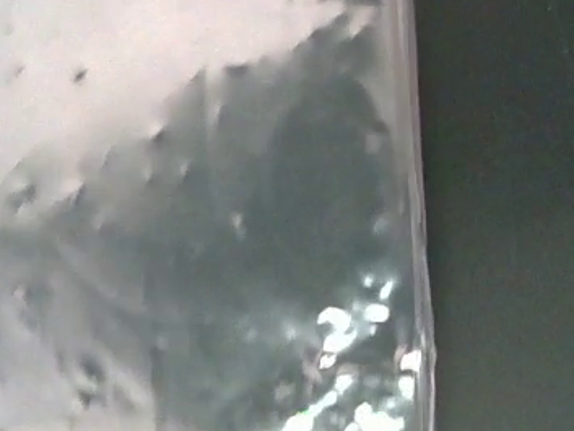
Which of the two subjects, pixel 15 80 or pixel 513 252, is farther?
pixel 15 80

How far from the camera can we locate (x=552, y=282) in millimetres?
170

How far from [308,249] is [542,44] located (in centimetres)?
8.1

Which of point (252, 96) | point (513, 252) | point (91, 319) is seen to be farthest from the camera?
point (91, 319)

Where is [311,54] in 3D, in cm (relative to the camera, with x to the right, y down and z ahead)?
(0.7, -4.4, 19.0)

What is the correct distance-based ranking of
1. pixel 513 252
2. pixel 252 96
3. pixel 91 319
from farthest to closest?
pixel 91 319, pixel 252 96, pixel 513 252

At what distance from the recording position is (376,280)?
0.19m

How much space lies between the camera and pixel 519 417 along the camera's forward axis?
0.17 meters

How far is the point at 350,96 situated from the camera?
18.6cm

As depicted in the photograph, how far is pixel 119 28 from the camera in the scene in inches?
8.33

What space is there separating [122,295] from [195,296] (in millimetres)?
25

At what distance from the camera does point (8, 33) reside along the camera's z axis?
0.23 metres

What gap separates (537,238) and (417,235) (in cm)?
3.0

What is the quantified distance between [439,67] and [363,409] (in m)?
0.09

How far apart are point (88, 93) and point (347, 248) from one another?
9.4 centimetres

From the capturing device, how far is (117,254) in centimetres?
21.6

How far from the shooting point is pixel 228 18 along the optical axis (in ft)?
0.65

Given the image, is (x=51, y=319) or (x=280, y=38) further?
(x=51, y=319)

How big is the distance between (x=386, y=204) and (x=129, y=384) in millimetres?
96

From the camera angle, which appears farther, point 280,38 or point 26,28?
point 26,28

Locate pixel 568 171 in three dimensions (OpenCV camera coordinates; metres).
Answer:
(0.069, -0.011, 0.167)

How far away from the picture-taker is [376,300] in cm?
18.7

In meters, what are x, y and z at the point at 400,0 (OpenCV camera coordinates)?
(0.030, -0.056, 0.180)
